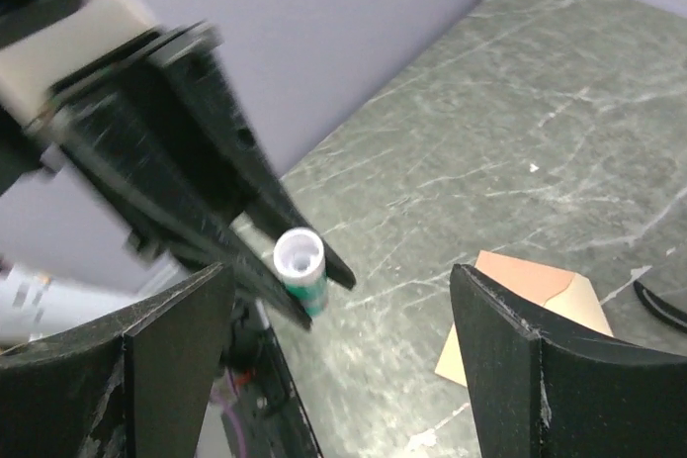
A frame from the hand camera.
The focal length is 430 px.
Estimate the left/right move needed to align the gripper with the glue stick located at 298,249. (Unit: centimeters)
1.9 cm left

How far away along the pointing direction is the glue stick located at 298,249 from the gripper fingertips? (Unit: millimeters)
approx. 19 mm

